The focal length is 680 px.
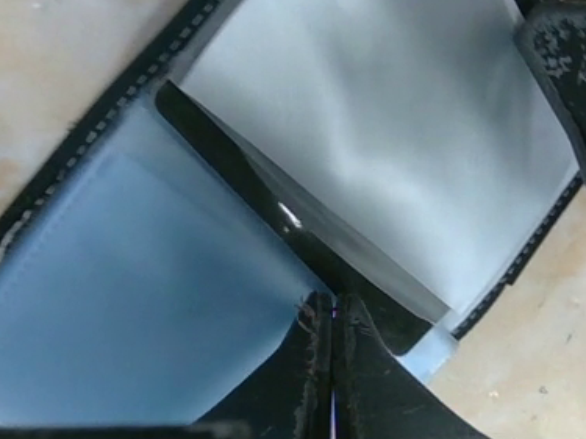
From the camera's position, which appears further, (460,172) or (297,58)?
(460,172)

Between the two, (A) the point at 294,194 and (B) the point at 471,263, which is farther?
(B) the point at 471,263

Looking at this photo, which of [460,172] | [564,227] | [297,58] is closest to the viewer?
[297,58]

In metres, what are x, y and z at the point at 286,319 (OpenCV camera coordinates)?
(-0.001, 0.023, 0.154)

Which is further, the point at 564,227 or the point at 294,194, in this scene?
the point at 564,227

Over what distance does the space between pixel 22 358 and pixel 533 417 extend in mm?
141

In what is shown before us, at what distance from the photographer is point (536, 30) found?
14.1cm

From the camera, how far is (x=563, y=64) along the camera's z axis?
5.38 inches

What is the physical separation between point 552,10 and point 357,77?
0.143 feet

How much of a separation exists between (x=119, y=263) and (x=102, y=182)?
0.017m

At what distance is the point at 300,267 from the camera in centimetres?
15.0

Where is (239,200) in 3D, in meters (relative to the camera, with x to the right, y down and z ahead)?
(-0.011, -0.004, 0.138)

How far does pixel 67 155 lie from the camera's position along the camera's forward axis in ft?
0.427

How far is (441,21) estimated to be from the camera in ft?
0.462

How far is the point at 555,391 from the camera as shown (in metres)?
0.194

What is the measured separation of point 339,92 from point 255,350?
2.39 inches

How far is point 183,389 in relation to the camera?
150 mm

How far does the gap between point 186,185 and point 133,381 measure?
0.147 ft

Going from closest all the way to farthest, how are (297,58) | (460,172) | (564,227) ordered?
1. (297,58)
2. (460,172)
3. (564,227)

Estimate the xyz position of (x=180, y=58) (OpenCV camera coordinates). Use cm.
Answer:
(-2.0, -2.9, 12.5)

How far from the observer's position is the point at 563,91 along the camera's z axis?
0.456 feet

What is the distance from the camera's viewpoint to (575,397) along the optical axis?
0.198 meters

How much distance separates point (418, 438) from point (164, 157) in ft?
0.251
